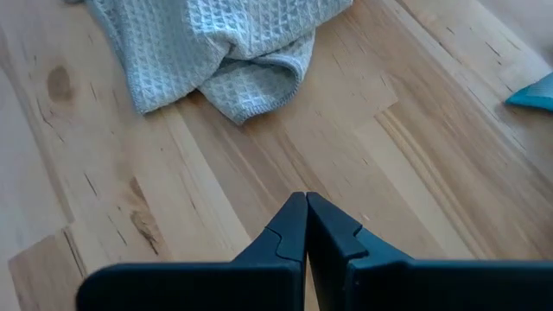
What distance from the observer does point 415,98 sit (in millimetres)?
181

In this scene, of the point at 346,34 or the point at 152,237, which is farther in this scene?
the point at 346,34

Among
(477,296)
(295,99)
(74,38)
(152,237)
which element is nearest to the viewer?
(477,296)

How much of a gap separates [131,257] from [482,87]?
24.4cm

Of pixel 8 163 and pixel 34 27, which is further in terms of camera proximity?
pixel 34 27

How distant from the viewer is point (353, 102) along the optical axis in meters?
0.18

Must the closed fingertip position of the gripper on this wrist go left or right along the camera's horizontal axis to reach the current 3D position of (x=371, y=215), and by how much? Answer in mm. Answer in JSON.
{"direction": "right", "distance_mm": 41}

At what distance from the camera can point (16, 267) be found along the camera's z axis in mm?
166

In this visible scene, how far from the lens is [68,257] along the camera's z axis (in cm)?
16.6

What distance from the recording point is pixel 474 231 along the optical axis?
0.512 ft

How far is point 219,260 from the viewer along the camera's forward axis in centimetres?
16.0

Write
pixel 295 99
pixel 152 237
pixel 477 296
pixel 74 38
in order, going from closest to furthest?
1. pixel 477 296
2. pixel 152 237
3. pixel 295 99
4. pixel 74 38

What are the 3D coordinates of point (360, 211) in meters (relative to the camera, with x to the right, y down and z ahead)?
(0.046, 0.033, 0.163)

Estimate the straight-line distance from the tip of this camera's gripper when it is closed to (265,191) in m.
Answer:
0.06

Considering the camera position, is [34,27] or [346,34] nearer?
[346,34]

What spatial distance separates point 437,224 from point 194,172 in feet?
0.48

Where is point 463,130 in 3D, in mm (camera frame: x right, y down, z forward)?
(113, -16, 173)

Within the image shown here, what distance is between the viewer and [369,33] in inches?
7.79

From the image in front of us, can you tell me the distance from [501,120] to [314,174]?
0.402 feet

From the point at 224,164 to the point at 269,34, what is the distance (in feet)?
0.29

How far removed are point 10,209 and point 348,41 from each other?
0.818 ft

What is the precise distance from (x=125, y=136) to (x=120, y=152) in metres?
0.01

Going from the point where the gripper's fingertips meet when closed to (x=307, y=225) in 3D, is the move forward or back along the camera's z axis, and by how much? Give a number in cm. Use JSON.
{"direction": "back", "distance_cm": 2.7}

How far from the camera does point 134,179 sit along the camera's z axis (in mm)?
177

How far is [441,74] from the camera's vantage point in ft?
0.61

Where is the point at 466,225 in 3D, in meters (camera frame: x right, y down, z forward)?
(0.105, 0.040, 0.157)

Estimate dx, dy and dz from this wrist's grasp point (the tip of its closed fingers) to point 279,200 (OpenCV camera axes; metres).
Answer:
(-0.012, 0.009, 0.059)
